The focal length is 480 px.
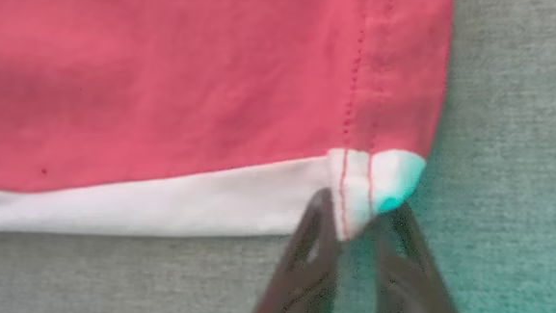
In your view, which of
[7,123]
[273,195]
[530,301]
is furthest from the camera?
[7,123]

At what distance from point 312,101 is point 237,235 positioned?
3.6 cm

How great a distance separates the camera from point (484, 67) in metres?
0.11

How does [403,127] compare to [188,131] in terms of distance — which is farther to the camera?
[188,131]

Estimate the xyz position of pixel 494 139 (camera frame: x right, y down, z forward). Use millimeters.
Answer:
(47, -4, 99)

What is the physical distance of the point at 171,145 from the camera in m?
0.12

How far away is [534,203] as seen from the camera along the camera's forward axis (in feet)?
0.30

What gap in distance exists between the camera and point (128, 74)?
0.13 m

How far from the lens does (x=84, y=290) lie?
12.3cm

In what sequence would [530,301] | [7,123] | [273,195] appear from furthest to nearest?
[7,123] → [273,195] → [530,301]

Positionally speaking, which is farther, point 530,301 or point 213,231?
point 213,231

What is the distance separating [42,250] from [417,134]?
0.327 feet

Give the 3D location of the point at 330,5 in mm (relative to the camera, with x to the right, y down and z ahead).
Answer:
(12, -35, 110)

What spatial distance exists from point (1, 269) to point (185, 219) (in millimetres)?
55

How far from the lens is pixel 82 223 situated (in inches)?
4.99

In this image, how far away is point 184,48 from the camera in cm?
12.1

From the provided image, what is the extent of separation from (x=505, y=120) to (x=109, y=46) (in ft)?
0.33

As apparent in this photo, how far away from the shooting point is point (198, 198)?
117 mm

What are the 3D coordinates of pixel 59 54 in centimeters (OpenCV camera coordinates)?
(-5.7, -2.7, 13.5)

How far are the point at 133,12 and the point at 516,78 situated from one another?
9.5 centimetres

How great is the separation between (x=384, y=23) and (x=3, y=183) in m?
0.11

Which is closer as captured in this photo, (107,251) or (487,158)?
(487,158)

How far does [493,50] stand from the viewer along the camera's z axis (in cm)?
10.7
